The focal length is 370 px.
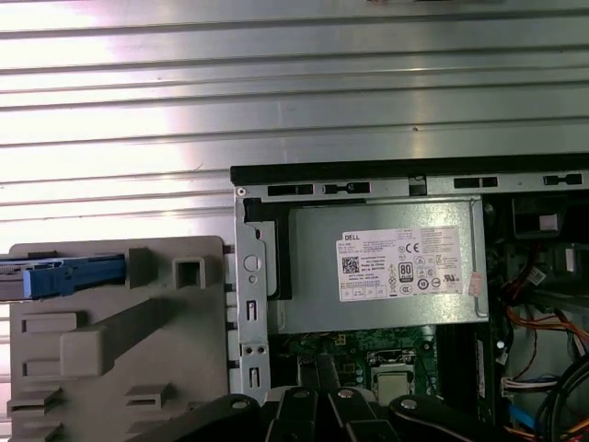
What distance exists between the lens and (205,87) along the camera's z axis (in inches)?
15.18

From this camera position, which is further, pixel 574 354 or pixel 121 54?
pixel 121 54

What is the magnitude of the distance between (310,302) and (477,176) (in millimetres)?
126

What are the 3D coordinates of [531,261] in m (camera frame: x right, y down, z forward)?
(0.213, 0.033, 0.324)

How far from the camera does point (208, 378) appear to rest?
368 millimetres

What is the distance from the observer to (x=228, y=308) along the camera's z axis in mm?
378

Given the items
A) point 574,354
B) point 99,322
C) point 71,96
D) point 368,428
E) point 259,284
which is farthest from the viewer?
point 71,96

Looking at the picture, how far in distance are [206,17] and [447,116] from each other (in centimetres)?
28.1

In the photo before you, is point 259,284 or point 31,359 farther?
point 31,359

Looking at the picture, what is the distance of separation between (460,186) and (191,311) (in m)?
0.279

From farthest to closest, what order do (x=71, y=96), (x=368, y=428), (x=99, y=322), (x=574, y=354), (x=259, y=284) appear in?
(x=71, y=96) > (x=574, y=354) > (x=99, y=322) > (x=259, y=284) > (x=368, y=428)

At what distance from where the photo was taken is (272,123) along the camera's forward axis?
386 millimetres

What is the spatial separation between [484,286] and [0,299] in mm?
299

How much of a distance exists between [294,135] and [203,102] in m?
0.103

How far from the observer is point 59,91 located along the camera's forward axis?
15.05 inches

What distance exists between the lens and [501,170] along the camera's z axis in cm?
21.7

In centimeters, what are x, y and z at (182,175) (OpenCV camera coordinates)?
(-11.8, -5.3, 38.2)

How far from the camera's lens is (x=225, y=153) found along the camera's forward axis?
0.384 m

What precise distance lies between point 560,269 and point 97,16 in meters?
0.558

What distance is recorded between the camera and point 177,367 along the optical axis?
1.207 feet

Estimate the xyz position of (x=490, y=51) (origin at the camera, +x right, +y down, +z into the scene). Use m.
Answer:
(0.214, -0.191, 0.395)

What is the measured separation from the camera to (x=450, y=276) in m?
0.225
